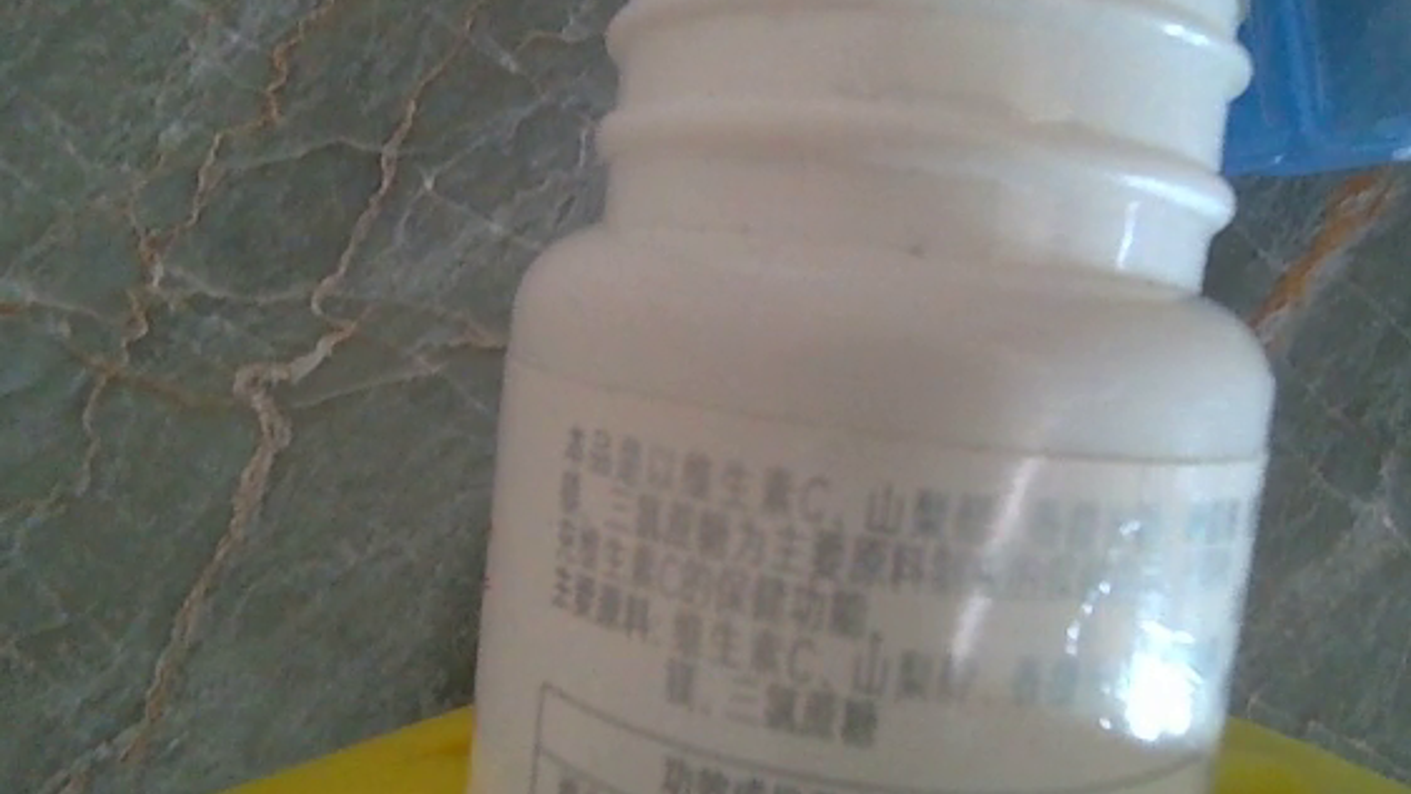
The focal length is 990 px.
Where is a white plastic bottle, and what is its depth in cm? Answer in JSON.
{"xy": [885, 413], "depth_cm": 5.0}
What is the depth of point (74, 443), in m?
0.11
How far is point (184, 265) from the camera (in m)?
0.11
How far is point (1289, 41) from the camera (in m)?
0.10
